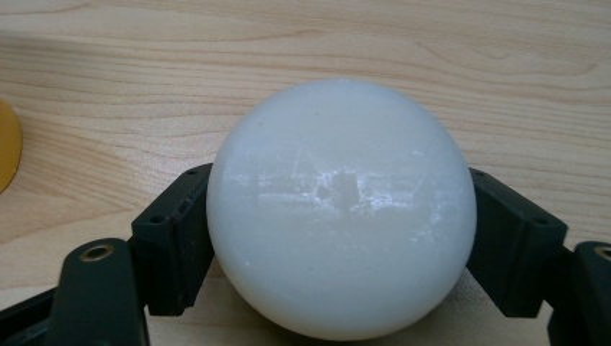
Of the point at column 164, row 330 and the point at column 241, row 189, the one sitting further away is the point at column 164, row 330.
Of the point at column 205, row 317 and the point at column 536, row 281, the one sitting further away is the point at column 205, row 317.
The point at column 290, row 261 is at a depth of 61 millimeters.
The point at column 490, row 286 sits 74 millimeters from the camera.
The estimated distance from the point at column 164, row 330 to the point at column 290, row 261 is 54 millimeters.
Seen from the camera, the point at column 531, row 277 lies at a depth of 66 millimeters.
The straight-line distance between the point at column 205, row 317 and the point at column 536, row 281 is 85 millimeters.
